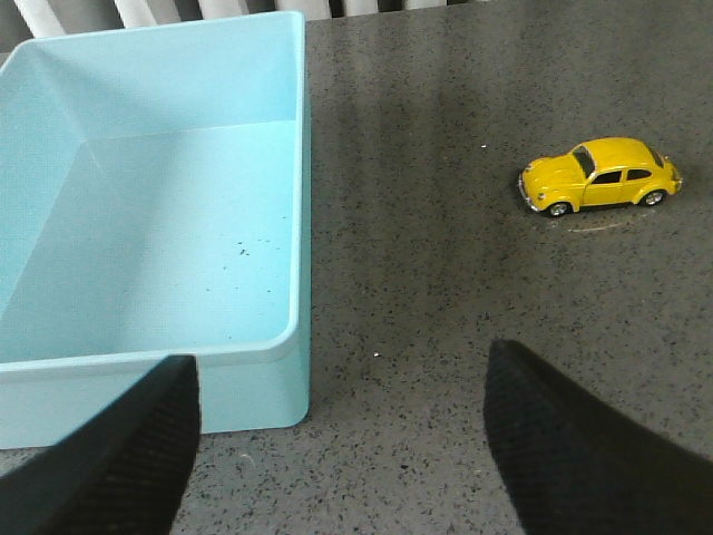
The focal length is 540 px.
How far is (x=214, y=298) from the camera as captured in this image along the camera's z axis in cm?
38.6

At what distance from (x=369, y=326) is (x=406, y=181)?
0.14m

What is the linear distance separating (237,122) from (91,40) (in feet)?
0.45

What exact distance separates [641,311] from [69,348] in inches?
14.68

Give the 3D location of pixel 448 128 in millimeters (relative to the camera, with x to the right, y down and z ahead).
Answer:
(82, -103, 492)

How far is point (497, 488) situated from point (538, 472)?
8.76 inches

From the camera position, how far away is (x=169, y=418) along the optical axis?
3.67 inches

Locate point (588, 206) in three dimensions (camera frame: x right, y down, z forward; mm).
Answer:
(173, -27, 412)

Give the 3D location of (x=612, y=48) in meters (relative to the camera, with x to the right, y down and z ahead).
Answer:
(0.253, -0.193, 0.547)

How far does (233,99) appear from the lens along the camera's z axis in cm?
50.9

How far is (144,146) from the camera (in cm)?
51.6

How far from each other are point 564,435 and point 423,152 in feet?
1.34

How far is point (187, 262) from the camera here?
16.18 inches

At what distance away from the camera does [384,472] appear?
0.30m

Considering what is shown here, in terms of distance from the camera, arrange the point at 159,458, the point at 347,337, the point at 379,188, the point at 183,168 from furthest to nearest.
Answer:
1. the point at 183,168
2. the point at 379,188
3. the point at 347,337
4. the point at 159,458

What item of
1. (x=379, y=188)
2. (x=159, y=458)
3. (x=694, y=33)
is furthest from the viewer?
(x=694, y=33)

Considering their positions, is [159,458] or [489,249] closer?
[159,458]

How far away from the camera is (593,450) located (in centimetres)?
7.3

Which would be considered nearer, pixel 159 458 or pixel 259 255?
pixel 159 458

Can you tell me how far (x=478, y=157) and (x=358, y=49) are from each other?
21.9 cm

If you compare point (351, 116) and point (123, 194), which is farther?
point (351, 116)

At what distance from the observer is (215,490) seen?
299mm

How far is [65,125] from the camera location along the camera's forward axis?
49.8 cm
